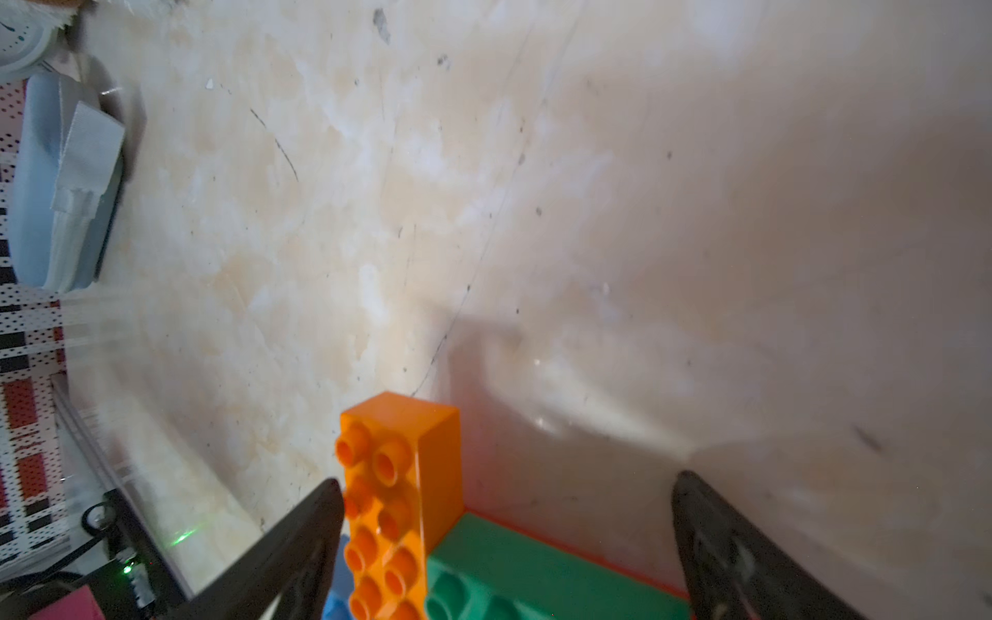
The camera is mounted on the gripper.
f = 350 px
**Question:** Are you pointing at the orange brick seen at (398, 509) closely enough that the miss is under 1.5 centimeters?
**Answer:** no

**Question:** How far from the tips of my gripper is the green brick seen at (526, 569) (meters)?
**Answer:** 0.021 meters

